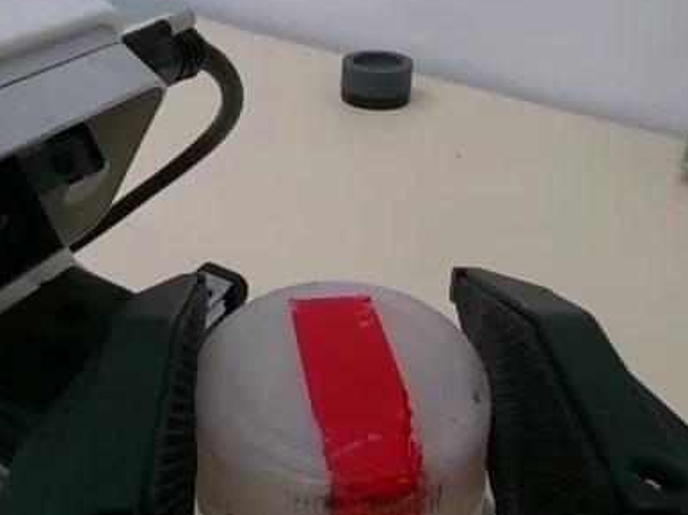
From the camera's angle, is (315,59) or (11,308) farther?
(315,59)

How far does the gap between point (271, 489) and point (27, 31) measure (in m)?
0.072

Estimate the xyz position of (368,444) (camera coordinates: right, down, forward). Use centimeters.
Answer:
(0.2, 2.0, 7.8)

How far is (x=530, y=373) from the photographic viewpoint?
0.081 metres

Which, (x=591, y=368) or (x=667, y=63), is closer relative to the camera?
(x=591, y=368)

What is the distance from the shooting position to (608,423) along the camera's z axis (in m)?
0.071

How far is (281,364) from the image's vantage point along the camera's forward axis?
0.284ft

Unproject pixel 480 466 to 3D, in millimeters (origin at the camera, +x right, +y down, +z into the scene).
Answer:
(16, 25, 86)

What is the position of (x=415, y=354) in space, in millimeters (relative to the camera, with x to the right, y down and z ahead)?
(9, 12, 89)

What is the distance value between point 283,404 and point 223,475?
0.011 m

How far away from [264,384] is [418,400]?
0.018 m

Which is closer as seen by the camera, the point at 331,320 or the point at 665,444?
the point at 665,444

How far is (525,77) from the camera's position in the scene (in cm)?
65.7

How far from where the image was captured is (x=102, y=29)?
107 mm

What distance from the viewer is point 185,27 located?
13.9 centimetres

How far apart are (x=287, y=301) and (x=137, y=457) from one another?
3.9 centimetres

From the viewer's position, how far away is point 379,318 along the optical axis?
0.094 meters

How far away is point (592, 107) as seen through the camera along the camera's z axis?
63.3 cm

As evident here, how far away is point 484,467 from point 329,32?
2.361 ft

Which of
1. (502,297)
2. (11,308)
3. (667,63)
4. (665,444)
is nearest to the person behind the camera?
(665,444)

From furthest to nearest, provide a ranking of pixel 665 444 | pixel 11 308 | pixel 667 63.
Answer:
pixel 667 63 > pixel 11 308 > pixel 665 444

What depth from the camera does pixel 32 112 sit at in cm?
9.2
